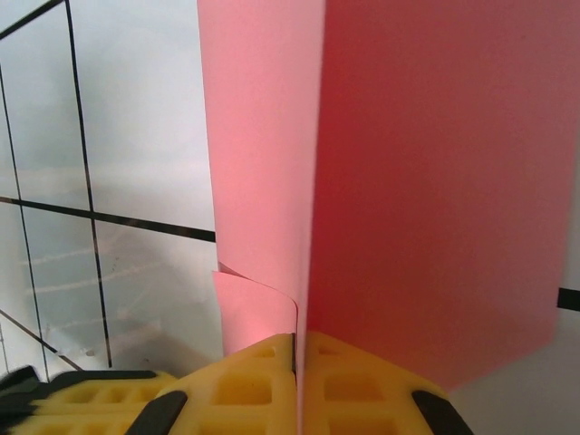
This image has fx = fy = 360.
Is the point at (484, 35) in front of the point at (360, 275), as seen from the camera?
Yes
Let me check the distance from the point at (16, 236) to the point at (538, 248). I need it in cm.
30 centimetres
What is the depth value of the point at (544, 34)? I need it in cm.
6 centimetres
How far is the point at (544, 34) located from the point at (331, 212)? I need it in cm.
5 centimetres
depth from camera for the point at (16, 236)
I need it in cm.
25 centimetres
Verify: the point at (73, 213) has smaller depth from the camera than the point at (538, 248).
No
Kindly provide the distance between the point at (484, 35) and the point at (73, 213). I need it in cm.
20 centimetres
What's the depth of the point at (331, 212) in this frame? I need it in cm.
9 centimetres
